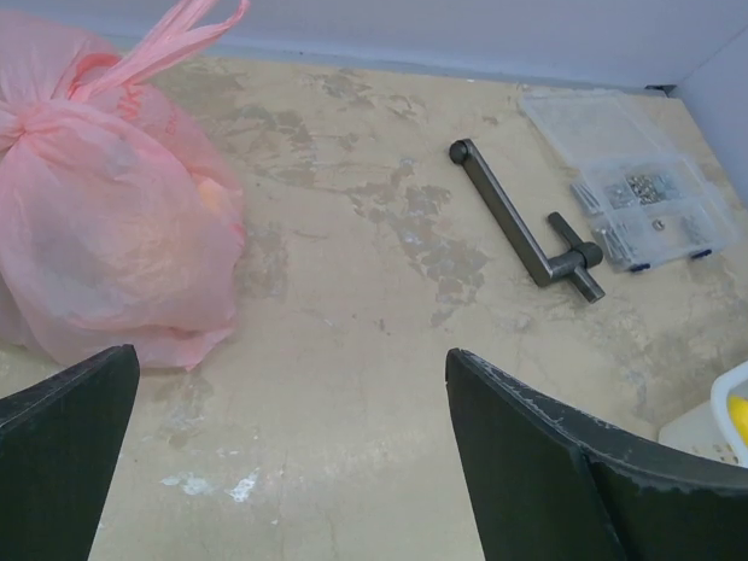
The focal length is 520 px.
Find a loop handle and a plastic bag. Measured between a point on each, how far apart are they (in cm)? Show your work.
Loop handle: at (186, 24), depth: about 37.5 cm
Plastic bag: at (75, 211), depth: about 33.1 cm
Difference in the image plane: about 15.4 cm
Depth difference = 37.5 - 33.1 = 4.4 cm
Distance = sqrt(difference in the image plane^2 + depth difference^2) = sqrt(15.4^2 + 4.4^2) = 16.0 cm
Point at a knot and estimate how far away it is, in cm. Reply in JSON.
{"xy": [27, 126], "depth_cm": 33.6}
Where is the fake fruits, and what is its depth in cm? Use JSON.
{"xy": [211, 199], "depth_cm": 40.9}
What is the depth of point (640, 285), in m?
0.61
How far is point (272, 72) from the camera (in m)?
0.59
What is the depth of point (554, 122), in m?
0.70
